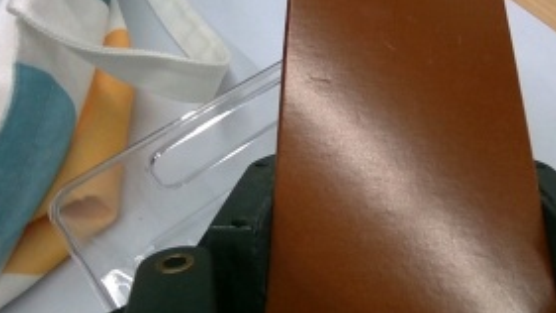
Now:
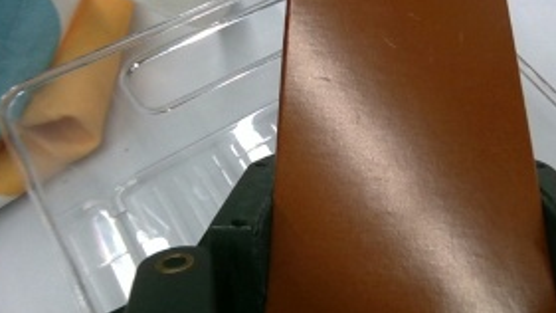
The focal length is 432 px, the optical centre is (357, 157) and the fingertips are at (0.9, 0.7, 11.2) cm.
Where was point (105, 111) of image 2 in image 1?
[120, 187]
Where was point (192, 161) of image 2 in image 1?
[205, 226]
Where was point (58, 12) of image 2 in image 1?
[74, 105]
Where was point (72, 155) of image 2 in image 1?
[92, 229]
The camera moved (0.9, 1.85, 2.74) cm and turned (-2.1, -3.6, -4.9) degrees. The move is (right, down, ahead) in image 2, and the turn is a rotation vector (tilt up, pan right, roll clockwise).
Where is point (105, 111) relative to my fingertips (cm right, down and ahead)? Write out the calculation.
Same point in image 1: (120, 187)
Lens distortion: small
With the camera's turn undone = (120, 187) rotated by (2.1, 3.6, 4.9) degrees = (153, 152)
Parallax in x = 153 - 105 = 48 px
Pixels from centre = 153 - 357 = -204 px
Depth = (focal length × move right - pixels from centre × move ahead) / parallax = (432 × 0.9 - (-204) × 2.74) / 48 = (388.8 - (-558.96)) / 48 = 947.76 / 48 = 19.7 cm
Right of the camera = (x - centre x) × depth / focal length = (105 - 357) × 19.7 / 432 = -11.5 cm
Down from the camera = (y - centre y) × depth / focal length = (111 - 157) × 19.7 / 432 = -2.1 cm
From the fingertips = (right, down, depth) - fingertips = (-11.5, -2.1, 19.7) - (0.9, 0.7, 11.2) = (-12.4, -2.8, 8.5) cm
Is that point where the fingertips would close? no
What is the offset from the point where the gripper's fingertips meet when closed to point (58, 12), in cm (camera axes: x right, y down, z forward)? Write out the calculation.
Same point in image 1: (74, 105)
Lens distortion: small
With the camera's turn undone = (74, 105) rotated by (2.1, 3.6, 4.9) degrees = (116, 69)
Parallax in x = 116 - 58 = 58 px
Pixels from centre = 116 - 357 = -241 px
Depth = (focal length × move right - pixels from centre × move ahead) / parallax = (432 × 0.9 - (-241) × 2.74) / 58 = (388.8 - (-660.34)) / 58 = 1049.14 / 58 = 18.1 cm
Right of the camera ≈ -12.7 cm
Down from the camera ≈ -6.2 cm
From the fingertips = (right, down, depth) - fingertips = (-12.7, -6.2, 18.1) - (0.9, 0.7, 11.2) = (-13.6, -6.9, 6.9) cm
Is that point where the fingertips would close? no
